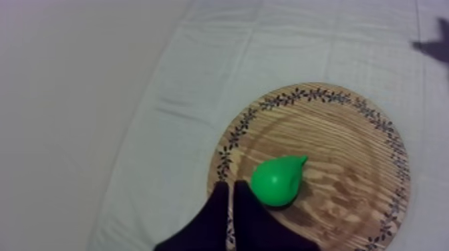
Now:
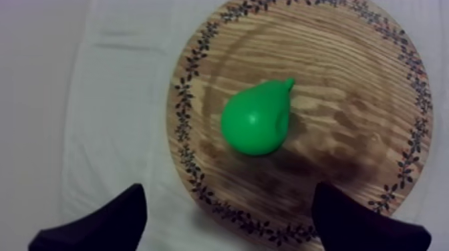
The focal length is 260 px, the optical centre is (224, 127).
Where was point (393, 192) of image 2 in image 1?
[375, 243]
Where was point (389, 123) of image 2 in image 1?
[374, 191]
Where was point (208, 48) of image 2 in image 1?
[247, 127]
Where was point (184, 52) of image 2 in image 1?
[229, 127]
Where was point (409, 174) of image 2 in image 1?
[389, 229]
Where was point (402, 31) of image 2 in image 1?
[390, 122]
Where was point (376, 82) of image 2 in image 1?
[367, 160]
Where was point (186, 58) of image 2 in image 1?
[230, 132]
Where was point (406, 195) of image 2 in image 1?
[386, 245]
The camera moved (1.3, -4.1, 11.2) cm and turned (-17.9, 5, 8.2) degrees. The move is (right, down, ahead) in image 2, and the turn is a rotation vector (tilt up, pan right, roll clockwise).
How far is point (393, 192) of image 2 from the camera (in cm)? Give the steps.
Match in image 1: (375, 243)
Lens distortion: too large to triangulate
Depth by eye ≈ 25.2 cm
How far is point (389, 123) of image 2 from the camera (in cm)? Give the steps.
Match in image 1: (374, 191)
Lens distortion: too large to triangulate
Depth by eye ≈ 25.5 cm
